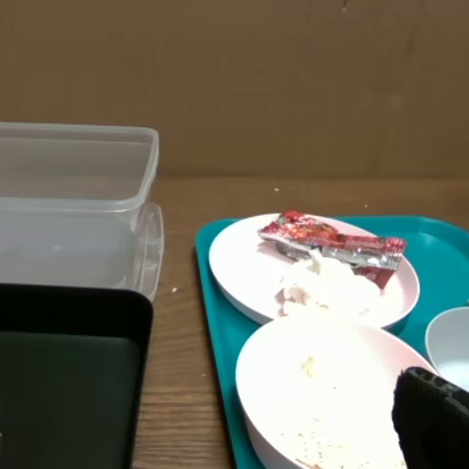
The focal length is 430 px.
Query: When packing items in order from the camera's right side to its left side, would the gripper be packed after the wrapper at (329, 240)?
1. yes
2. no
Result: 1
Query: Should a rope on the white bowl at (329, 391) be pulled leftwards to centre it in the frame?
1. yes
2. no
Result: 1
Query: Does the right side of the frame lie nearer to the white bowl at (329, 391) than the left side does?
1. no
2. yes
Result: 2
